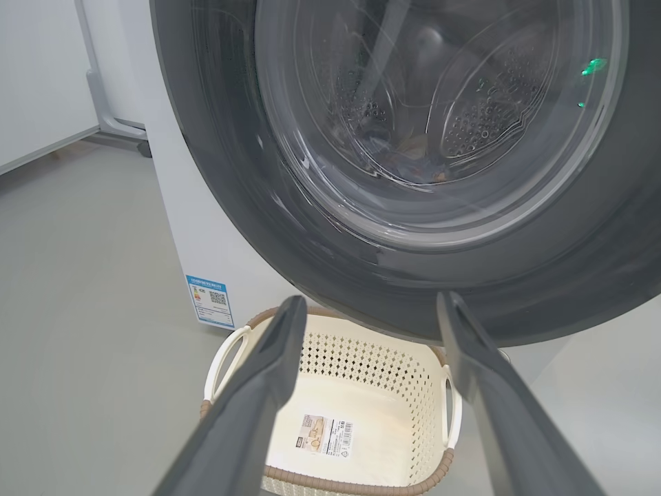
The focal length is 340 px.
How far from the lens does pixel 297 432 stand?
47.0 cm

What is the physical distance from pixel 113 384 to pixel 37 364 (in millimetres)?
105

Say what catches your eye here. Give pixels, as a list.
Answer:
- clothes [409, 150]
- basket [371, 358]

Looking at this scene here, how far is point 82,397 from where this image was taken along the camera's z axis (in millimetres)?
460

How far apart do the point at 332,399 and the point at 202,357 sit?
8.24 inches

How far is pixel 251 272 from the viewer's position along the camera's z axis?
1.606ft

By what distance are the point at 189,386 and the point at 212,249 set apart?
0.663 feet

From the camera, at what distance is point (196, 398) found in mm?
486

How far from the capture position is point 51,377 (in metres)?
0.469

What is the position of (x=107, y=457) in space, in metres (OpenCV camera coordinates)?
(-0.269, 0.254, 0.414)

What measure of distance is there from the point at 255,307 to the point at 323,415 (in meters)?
0.189

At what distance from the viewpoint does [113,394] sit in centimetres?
47.0

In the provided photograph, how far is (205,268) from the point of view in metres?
0.506

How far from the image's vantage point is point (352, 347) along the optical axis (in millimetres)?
493

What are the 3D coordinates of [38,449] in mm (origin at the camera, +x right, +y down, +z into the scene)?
(-344, 237, 404)
